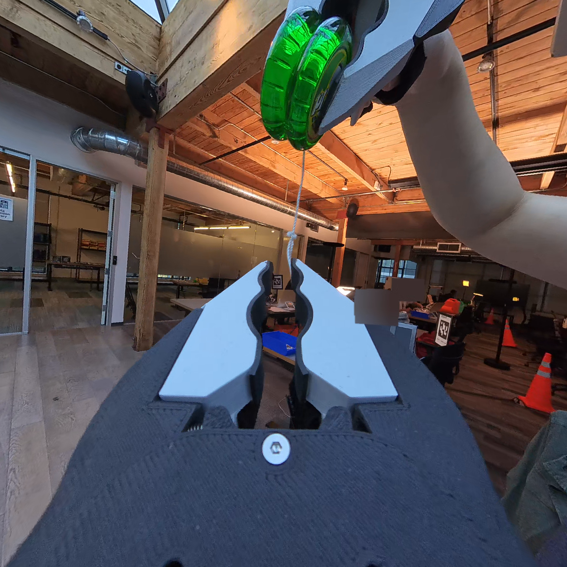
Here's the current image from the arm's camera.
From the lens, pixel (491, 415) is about 2.68 meters away.
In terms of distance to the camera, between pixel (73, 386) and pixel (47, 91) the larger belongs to pixel (47, 91).
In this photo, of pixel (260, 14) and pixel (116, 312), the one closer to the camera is pixel (260, 14).
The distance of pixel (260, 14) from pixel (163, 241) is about 3.68 meters.
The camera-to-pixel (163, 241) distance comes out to 4.44 meters.
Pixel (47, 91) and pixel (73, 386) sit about 3.76 meters from each other.
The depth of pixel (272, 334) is 2.08 meters.
